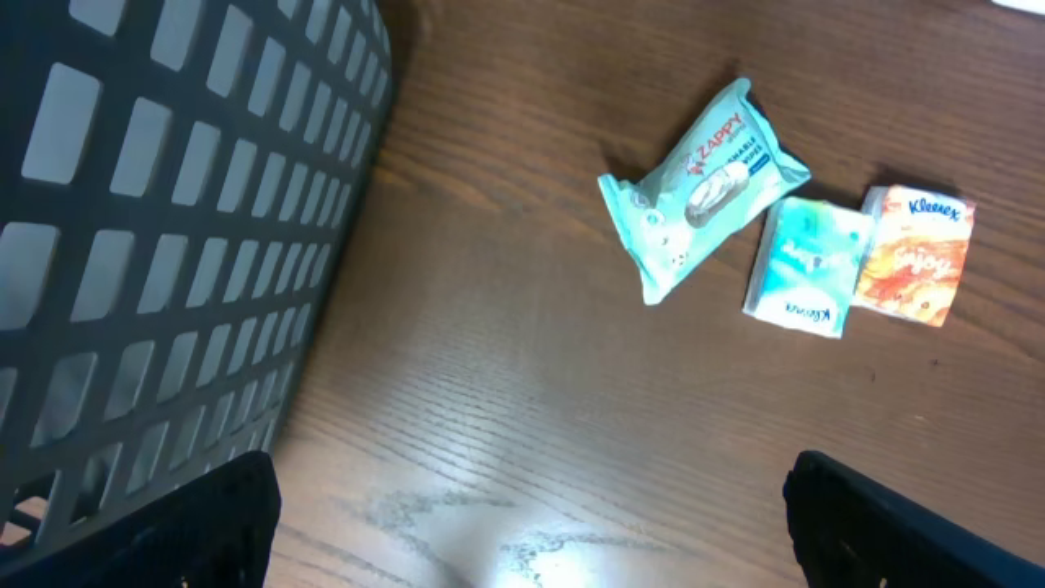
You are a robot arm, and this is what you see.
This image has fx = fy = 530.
After a horizontal flip of the picture, which one should I tell a viewer is the rightmost, the teal wipes pack at 727,172 or the orange tissue pack at 920,247?
the teal wipes pack
Suppose the teal wipes pack at 727,172 gets carried past the orange tissue pack at 920,247 to its far side. Would it go left or right across the image?
right
